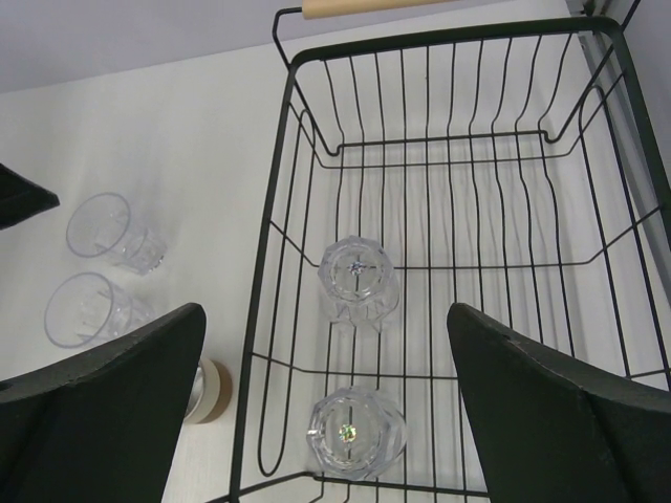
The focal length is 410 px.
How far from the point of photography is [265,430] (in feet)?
1.427

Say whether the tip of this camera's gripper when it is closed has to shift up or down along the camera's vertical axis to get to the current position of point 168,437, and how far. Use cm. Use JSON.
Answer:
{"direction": "down", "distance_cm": 3.3}

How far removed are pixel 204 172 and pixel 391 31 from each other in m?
0.349

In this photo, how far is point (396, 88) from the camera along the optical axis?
0.572m

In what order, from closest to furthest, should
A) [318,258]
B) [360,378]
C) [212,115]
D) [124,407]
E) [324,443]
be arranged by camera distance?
[124,407] → [324,443] → [360,378] → [318,258] → [212,115]

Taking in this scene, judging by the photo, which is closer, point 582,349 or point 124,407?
point 124,407

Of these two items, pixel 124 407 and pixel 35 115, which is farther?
pixel 35 115

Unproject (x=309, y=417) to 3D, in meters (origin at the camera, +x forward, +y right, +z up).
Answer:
(0.431, -0.027, -0.171)

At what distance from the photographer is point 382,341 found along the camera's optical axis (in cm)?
44.3

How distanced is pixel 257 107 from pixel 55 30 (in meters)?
0.349

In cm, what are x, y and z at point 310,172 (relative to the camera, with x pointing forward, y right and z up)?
(53.0, -3.2, 10.6)

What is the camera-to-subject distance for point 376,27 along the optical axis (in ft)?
2.048

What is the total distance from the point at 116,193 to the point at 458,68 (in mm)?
519

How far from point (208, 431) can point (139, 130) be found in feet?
1.530

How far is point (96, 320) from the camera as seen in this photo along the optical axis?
1.589 ft

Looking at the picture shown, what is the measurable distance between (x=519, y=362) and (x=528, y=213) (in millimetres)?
402

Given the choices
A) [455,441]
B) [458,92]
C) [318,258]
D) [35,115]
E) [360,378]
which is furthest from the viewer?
[35,115]

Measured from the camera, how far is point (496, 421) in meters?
0.104

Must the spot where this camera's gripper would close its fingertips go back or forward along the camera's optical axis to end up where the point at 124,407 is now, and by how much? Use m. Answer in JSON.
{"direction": "back", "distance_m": 0.054}

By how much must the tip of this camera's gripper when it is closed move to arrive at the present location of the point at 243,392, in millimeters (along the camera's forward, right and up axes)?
(156, -65, -82)

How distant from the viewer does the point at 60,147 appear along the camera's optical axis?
0.665 m

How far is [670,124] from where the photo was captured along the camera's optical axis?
476 mm

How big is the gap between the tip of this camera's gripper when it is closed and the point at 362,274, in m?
0.216

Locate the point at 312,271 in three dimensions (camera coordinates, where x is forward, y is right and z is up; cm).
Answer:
(49.3, -2.7, -2.0)

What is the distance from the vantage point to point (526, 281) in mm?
436

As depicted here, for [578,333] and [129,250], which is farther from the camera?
[129,250]

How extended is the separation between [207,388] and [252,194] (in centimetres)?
26.2
